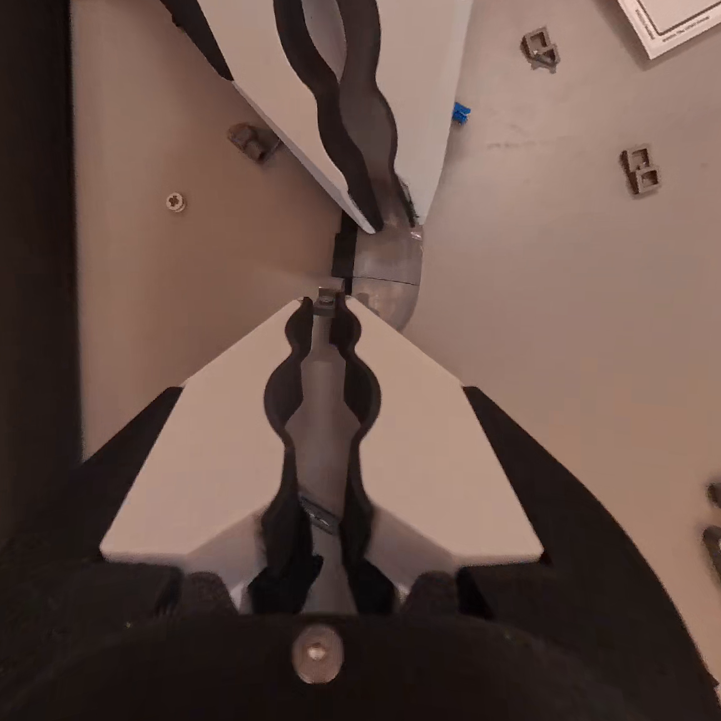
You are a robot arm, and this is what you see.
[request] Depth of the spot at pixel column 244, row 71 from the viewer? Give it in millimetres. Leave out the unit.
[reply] 119
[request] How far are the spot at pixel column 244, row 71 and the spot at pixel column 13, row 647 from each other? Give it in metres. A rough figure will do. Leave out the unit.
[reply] 0.13
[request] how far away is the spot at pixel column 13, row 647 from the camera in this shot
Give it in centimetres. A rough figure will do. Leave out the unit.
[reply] 5
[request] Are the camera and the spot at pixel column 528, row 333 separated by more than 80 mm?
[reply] Yes.
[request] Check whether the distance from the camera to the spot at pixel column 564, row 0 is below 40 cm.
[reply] Yes.
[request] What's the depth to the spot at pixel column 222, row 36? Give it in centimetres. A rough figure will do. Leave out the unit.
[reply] 11
